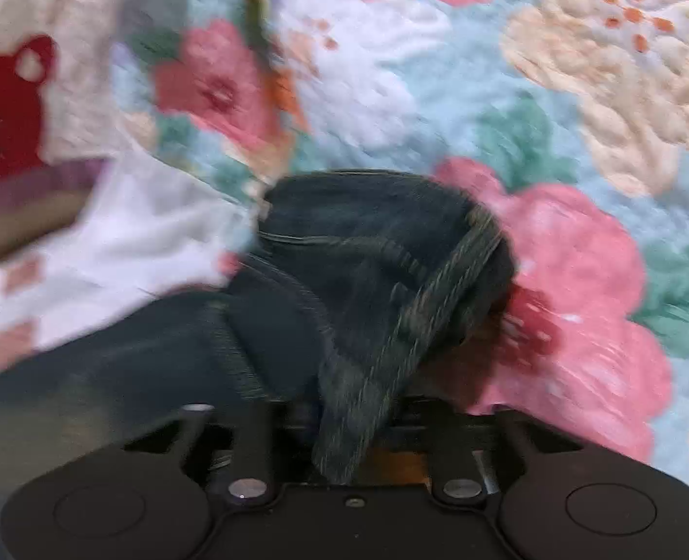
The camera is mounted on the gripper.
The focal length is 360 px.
Guess how far the spot at pixel 596,543 is from the lens. In millimeters, please.
34
What's the depth of the spot at pixel 150,243 in this frame? In millimeters, please.
394
What's the z-distance of the spot at pixel 204,255 from the camera? In millimeters, please.
381
Which is the more faraway one, the spot at pixel 49,228 or the spot at pixel 76,93?
spot at pixel 49,228
Not the pixel distance, the real one: how far is the spot at pixel 596,543 from the spot at pixel 76,93? In millimeters, please.
539
Can you tell how much farther the camera is from the spot at pixel 178,218 than from the spot at pixel 529,430? In millimeters, please.
318
need distance the spot at pixel 529,430 to the spot at pixel 178,218
In millimeters, please.
411
